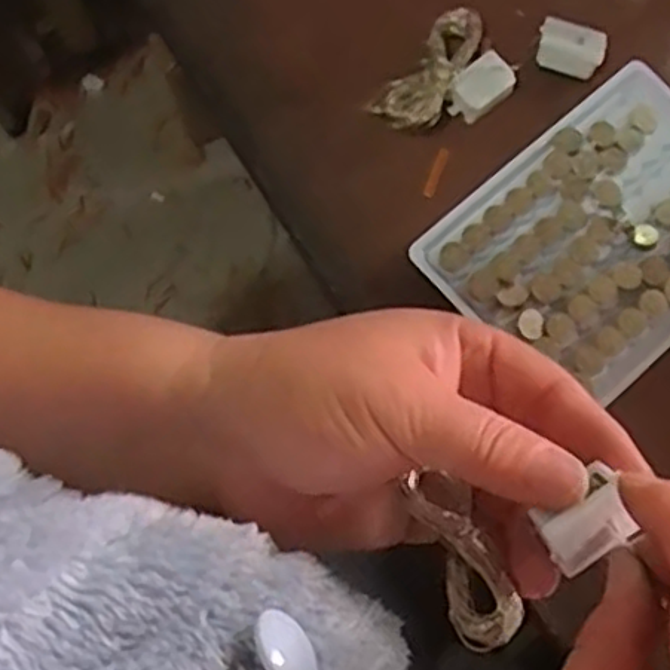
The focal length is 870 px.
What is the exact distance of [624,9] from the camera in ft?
1.256

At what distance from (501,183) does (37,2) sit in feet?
3.575

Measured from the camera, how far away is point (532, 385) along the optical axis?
25.2 centimetres

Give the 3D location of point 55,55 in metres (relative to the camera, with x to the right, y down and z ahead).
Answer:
(-0.372, -0.373, 1.194)

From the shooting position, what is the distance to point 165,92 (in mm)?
1120

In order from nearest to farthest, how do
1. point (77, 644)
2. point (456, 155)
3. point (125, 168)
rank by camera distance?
point (77, 644) → point (456, 155) → point (125, 168)

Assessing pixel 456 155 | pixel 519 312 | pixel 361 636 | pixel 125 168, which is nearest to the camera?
pixel 361 636

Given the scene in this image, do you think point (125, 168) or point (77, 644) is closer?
point (77, 644)

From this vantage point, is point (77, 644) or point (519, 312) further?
point (519, 312)

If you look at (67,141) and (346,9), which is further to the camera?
(67,141)

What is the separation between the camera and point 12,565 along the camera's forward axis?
0.587ft

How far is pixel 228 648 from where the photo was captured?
0.668ft

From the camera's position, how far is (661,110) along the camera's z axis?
0.353 metres

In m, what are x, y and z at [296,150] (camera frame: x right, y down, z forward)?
(-0.015, -0.074, 0.353)

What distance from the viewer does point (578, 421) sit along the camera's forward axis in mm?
244

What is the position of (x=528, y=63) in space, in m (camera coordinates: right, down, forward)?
(0.082, -0.116, 0.367)

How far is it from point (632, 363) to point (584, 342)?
21 mm

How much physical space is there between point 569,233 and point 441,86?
3.07 inches

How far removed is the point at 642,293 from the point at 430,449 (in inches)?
5.61

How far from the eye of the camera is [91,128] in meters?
1.150

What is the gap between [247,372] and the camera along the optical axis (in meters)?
0.247

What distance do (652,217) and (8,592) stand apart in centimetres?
27.0

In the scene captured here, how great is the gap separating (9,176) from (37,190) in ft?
0.144
